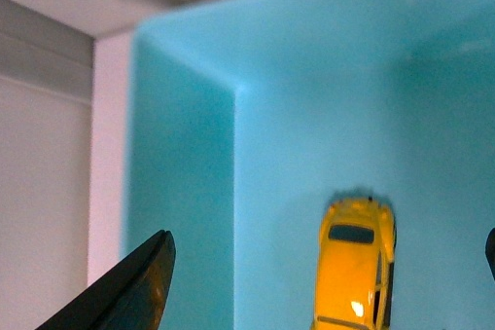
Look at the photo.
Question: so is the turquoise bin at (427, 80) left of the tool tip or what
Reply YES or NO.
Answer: NO

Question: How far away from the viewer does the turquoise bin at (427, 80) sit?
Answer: 25.4 cm

